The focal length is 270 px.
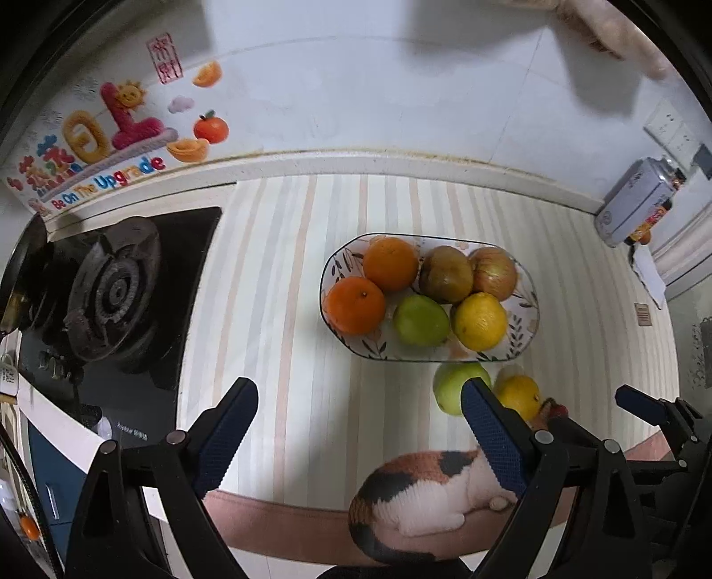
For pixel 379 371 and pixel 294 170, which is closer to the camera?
pixel 379 371

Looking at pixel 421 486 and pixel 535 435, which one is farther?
pixel 421 486

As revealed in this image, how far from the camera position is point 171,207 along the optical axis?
401 mm

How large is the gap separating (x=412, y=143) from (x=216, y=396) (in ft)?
1.460

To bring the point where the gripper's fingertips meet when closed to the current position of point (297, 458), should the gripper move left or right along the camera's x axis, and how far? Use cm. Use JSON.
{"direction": "left", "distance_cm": 6.7}

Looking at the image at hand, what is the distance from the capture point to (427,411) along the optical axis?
0.286m

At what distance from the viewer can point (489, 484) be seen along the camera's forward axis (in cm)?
24.9

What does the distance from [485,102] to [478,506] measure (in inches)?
20.49

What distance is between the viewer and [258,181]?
1.350 feet

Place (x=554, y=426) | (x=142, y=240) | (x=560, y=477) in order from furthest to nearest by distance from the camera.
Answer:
(x=142, y=240)
(x=554, y=426)
(x=560, y=477)

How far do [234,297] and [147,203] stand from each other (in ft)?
1.125

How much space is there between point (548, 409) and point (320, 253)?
377mm

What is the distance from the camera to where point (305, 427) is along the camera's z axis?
27.9 centimetres

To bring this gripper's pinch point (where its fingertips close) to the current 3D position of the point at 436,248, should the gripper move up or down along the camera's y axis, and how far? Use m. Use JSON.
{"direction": "up", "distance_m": 0.095}

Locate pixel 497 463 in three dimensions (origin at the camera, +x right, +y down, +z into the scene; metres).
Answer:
(0.048, 0.056, 0.074)

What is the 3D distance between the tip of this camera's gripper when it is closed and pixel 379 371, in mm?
180

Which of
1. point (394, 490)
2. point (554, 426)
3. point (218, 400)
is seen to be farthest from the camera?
point (218, 400)

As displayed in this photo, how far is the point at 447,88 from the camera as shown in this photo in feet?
0.853

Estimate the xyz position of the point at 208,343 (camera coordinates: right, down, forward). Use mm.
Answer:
(-192, 52, 312)

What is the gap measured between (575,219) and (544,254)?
0.520 feet

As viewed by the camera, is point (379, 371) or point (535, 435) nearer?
point (535, 435)

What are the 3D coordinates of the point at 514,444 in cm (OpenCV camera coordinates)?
(4.9, 4.4, 6.6)

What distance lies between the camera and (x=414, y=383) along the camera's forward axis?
298 mm

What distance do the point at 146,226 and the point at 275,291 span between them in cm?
24.7

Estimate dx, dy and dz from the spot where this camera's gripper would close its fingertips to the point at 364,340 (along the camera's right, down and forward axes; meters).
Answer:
(0.008, 0.007, 0.172)

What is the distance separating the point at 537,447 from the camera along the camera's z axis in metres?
0.062

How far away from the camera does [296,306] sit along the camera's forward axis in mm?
332
